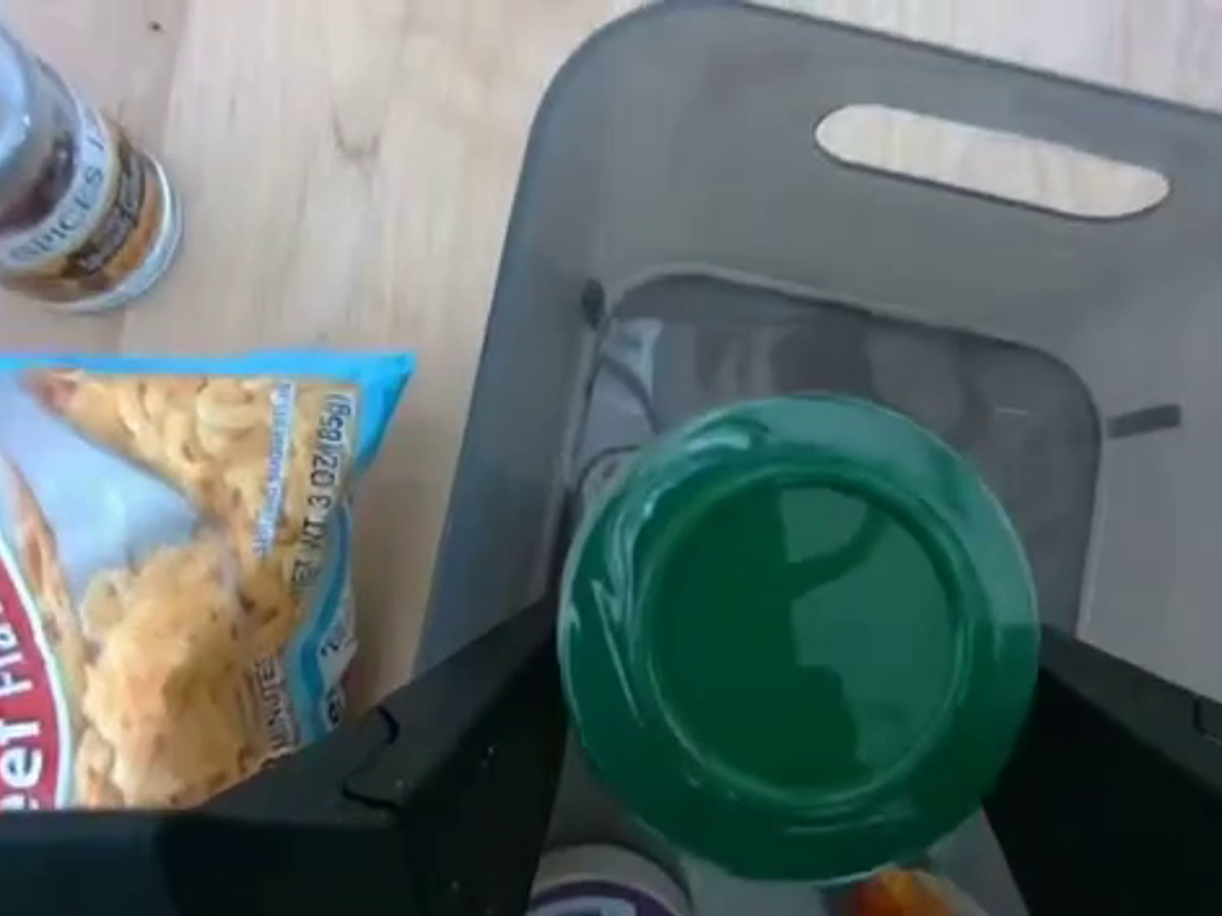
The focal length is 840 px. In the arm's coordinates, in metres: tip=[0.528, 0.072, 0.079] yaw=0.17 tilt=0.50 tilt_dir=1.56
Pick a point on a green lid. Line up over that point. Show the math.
Green lid: at (800, 637)
Where the gripper would land: (748, 622)
Offset right in the image ≈ -0.001 m
Offset up in the image ≈ -0.001 m
Image right, in the arm's axes = (cos(yaw), sin(yaw)) = (cos(0.17), sin(0.17)) = (0.986, 0.169)
Image up, in the arm's axes = (-sin(yaw), cos(yaw)) = (-0.169, 0.986)
Move = offset right · image right + offset up · image up = -0.001 · (0.986, 0.169) + (-0.001) · (-0.169, 0.986) = (-0.001, -0.001) m
New position = tip + move = (0.528, 0.072) + (-0.001, -0.001) = (0.527, 0.071) m
Length of the move = √((-0.001)² + (-0.001)²) = 0.001 m
Lined up already (within 0.02 m)? 0.001 < 0.02, so yes
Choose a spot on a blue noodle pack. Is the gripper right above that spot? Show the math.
Blue noodle pack: at (94, 598)
Where the gripper would land: (748, 622)
Offset right in the image ≈ -0.095 m
Offset up in the image ≈ 0.002 m
Image right, in the arm's axes = (cos(yaw), sin(yaw)) = (cos(0.17), sin(0.17)) = (0.986, 0.169)
Image up, in the arm's axes = (-sin(yaw), cos(yaw)) = (-0.169, 0.986)
Move = offset right · image right + offset up · image up = -0.095 · (0.986, 0.169) + 0.002 · (-0.169, 0.986) = (-0.094, -0.014) m
New position = tip + move = (0.528, 0.072) + (-0.094, -0.014) = (0.434, 0.058) m
Length of the move = √((-0.094)² + (-0.014)²) = 0.095 m
Lined up (within 0.02 m)? 0.095 ≥ 0.02, so no
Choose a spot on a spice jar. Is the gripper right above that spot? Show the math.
Spice jar: at (14, 169)
Where the gripper would land: (748, 622)
Offset right in the image ≈ -0.116 m
Offset up in the image ≈ 0.072 m
Image right, in the arm's axes = (cos(yaw), sin(yaw)) = (cos(0.17), sin(0.17)) = (0.986, 0.169)
Image up, in the arm's axes = (-sin(yaw), cos(yaw)) = (-0.169, 0.986)
Move = offset right · image right + offset up · image up = -0.116 · (0.986, 0.169) + 0.072 · (-0.169, 0.986) = (-0.127, 0.051) m
New position = tip + move = (0.528, 0.072) + (-0.127, 0.051) = (0.401, 0.123) m
Length of the move = √((-0.127)² + 0.051²) = 0.137 m
Lined up (within 0.02 m)? 0.137 ≥ 0.02, so no
